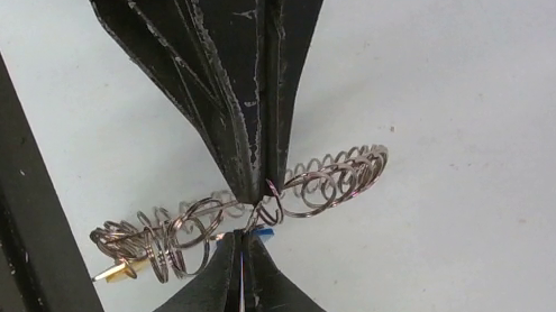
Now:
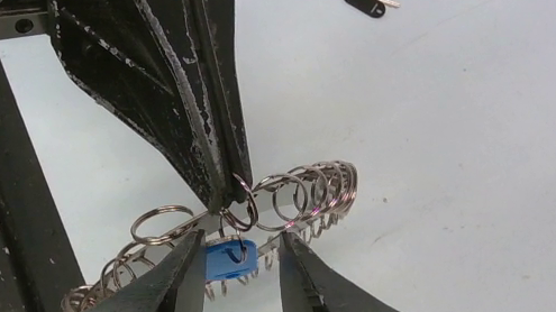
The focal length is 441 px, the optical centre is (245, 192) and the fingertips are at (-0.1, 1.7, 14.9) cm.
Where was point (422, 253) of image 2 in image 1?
[423, 190]
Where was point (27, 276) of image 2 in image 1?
out of view
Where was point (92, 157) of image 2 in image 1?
[65, 54]
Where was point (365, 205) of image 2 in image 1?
[370, 134]
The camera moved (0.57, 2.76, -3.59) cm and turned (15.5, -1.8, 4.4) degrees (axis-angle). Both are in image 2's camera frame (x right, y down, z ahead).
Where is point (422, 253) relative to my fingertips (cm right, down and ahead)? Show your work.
Match in image 1: (423, 190)
Lens distortion: small
Without the rotation = (423, 190) rotated by (-15.5, 1.8, -4.4) degrees = (449, 298)
Parallax in y = 298 − 253 = 45 px
Pixels from centre = 298 − 192 = 106 px
Depth = (focal length × move down − pixels from centre × move ahead) / parallax = (441 × 2.76 − 106 × (-3.59)) / 45 = (1217.16 − (-380.54)) / 45 = 1597.7 / 45 = 35.5 cm
Right of the camera = (x − centre x) × depth / focal length = (422 − 245) × 35.5 / 441 = 14.2 cm
Down from the camera = (y − centre y) × depth / focal length = (253 − 192) × 35.5 / 441 = 4.9 cm
Offset = (right, down, depth) − fingertips = (14.2, 4.9, 35.5) − (-0.1, 1.7, 14.9) = (14.3, 3.2, 20.6) cm
Between the fingers? no
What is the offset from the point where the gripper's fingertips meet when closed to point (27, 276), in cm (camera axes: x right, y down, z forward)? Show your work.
Match in image 1: out of view, so can't triangulate
Depth ≈ 32.1 cm
Right of the camera ≈ -16.0 cm
Down from the camera ≈ 6.2 cm
Offset = (right, down, depth) − fingertips = (-16.0, 6.2, 32.1) − (-0.1, 1.7, 14.9) = (-15.9, 4.5, 17.2) cm
Between the fingers? no
